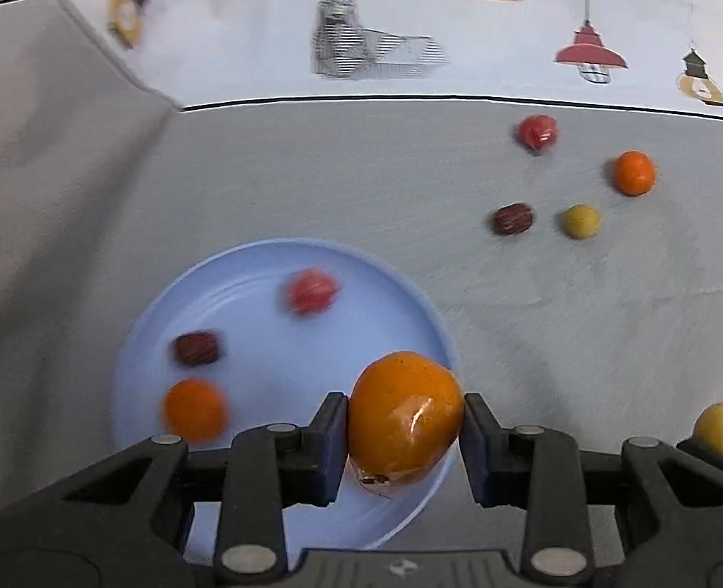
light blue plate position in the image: (253, 302)
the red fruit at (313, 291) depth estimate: 32 cm.
